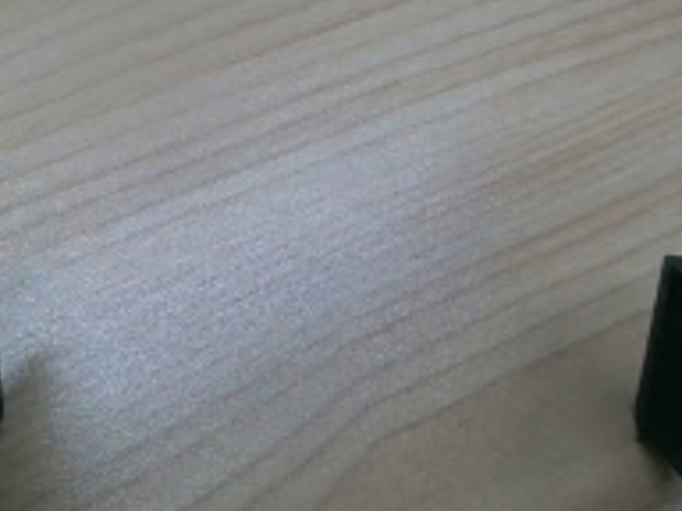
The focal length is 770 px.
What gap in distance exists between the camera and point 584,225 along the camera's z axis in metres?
0.12

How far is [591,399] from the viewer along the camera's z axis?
109 millimetres

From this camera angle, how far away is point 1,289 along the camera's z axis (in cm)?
10.6

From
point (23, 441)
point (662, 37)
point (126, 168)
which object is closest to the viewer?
point (23, 441)

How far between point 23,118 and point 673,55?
0.361ft

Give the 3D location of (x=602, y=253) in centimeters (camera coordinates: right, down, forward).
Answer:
(3.8, 0.0, 12.0)

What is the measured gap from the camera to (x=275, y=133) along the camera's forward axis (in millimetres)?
123

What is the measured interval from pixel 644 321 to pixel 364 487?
0.05 m

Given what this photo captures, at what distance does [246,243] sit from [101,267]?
2.2cm

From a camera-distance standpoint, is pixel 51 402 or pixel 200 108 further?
pixel 200 108

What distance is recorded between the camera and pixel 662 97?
0.14 metres

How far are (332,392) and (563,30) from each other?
0.255ft

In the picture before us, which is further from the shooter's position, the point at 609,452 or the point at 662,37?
the point at 662,37

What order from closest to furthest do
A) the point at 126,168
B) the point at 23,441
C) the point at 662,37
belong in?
the point at 23,441 < the point at 126,168 < the point at 662,37

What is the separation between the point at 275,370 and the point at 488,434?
0.03 m

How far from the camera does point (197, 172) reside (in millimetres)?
118

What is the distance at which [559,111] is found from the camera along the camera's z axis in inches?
5.16

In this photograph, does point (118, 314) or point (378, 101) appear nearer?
point (118, 314)

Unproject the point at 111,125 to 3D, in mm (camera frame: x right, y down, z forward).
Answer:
(-37, -21, 120)

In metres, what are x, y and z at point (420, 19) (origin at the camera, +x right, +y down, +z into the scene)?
(0.013, -0.041, 0.137)

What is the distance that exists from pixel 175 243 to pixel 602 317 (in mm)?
62

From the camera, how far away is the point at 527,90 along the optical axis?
0.433 feet

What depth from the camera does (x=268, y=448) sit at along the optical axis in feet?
0.33
